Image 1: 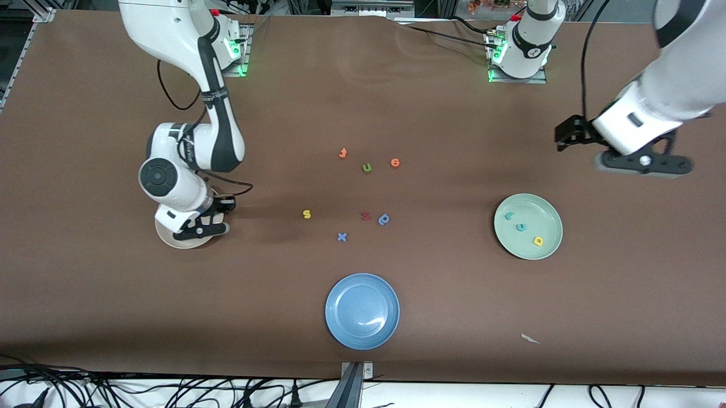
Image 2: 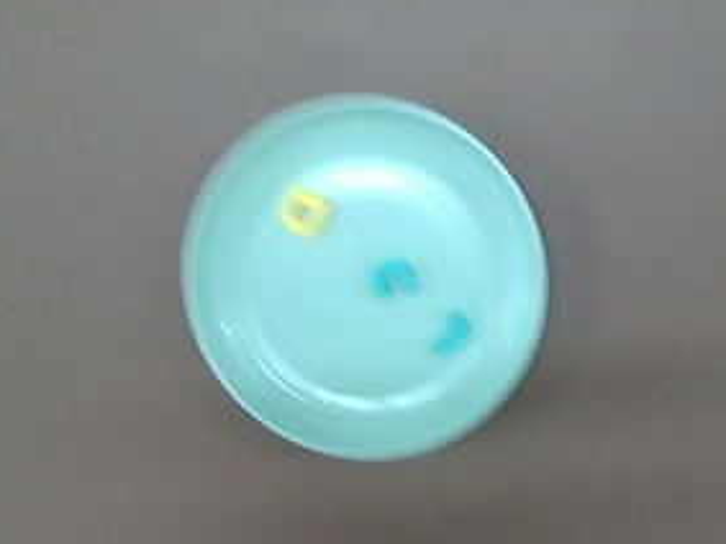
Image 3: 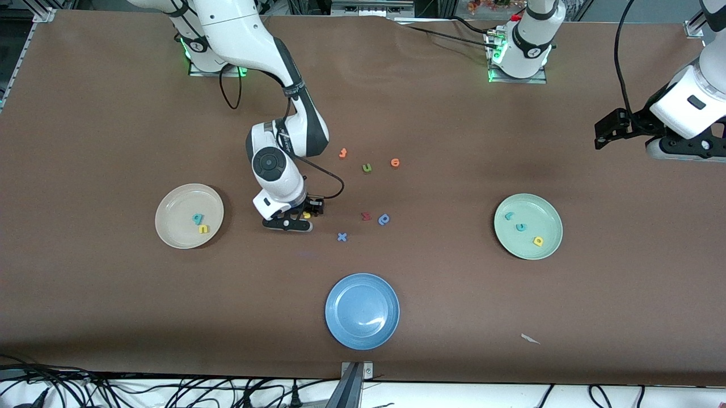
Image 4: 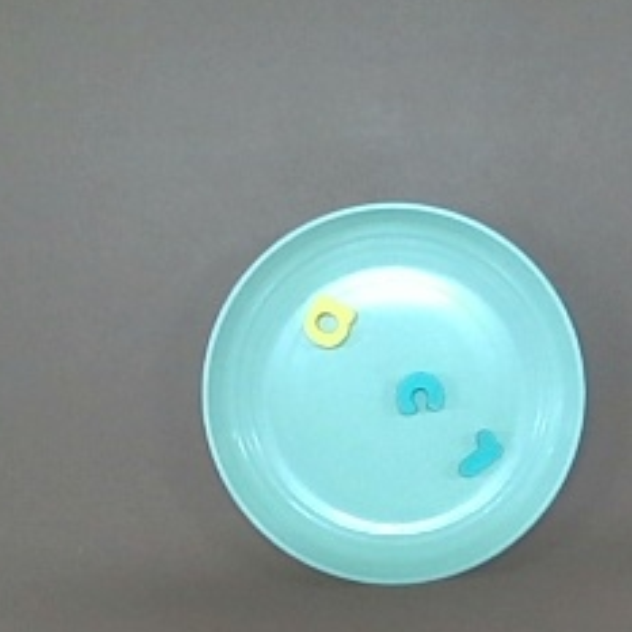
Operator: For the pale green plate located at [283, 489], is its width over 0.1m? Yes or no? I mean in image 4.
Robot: Yes.
